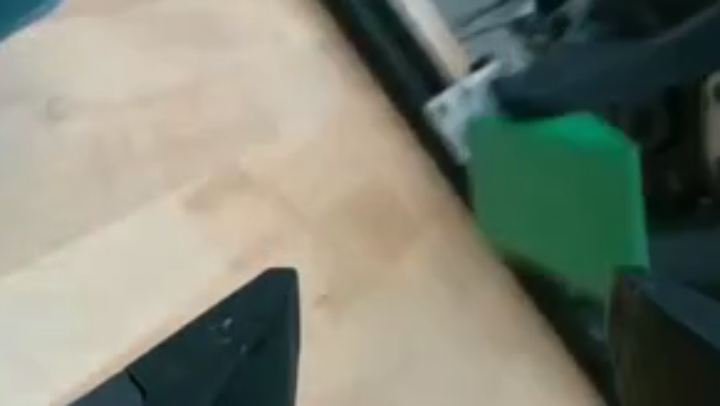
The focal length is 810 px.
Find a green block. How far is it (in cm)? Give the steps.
Position in the image: (555, 167)
Opposite edges: (555, 117), (560, 281)
Span in the image = √((560 − 555)² + (281 − 117)²) = 164 px
True span ≈ 3.4 cm
Depth = focal length × true span ÷ span in the image = 810 × 3.4 ÷ 164 = 16.8 cm
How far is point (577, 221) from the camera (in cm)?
15.9
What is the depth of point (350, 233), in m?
0.445
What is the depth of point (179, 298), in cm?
32.9
